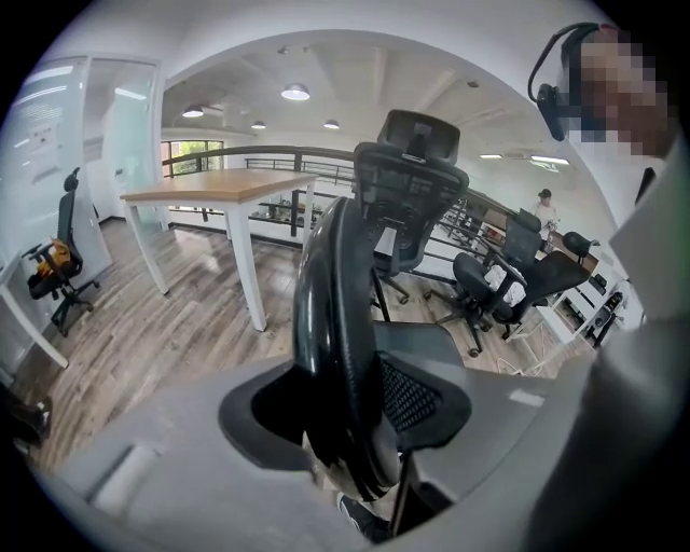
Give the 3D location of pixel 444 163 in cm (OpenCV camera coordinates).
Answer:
(41.2, -44.2, 51.4)

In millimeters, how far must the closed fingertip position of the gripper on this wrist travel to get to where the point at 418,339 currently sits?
509

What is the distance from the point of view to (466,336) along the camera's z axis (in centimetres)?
104.8

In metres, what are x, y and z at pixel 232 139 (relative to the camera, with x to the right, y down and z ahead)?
(-4.097, -5.013, 4.336)

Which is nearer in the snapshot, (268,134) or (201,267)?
(201,267)

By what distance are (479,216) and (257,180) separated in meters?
3.43

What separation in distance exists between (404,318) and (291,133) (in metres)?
6.62

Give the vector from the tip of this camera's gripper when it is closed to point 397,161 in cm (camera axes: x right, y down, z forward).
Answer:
(21.8, -51.2, 45.7)

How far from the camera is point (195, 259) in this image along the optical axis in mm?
1268

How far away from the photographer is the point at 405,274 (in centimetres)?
165.1

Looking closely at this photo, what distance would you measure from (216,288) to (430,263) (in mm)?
2120

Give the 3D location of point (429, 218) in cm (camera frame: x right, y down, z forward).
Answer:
(44.7, -28.1, 74.8)

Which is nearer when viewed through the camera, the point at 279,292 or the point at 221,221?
the point at 279,292

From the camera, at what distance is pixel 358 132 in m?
4.38

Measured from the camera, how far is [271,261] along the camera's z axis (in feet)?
4.75

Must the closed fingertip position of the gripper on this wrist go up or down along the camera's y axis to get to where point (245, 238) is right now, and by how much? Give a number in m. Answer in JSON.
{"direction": "up", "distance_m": 0.181}

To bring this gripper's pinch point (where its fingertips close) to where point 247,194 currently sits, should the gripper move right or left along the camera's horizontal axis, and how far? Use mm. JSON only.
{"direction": "left", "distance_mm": 318}

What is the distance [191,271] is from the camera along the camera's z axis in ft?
3.70

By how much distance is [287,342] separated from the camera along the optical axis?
2.800 ft

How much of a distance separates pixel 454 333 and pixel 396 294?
1.861 feet

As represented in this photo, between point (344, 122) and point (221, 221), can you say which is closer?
point (221, 221)

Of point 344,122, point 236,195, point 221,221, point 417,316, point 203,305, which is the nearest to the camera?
point 236,195

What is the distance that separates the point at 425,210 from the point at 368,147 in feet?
1.32

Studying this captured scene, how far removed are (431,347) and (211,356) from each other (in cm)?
102.7

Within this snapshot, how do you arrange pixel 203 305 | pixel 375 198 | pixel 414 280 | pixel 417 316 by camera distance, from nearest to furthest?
1. pixel 375 198
2. pixel 203 305
3. pixel 417 316
4. pixel 414 280

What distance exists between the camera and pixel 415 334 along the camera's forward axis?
526 mm

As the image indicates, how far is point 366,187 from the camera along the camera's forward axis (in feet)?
2.43
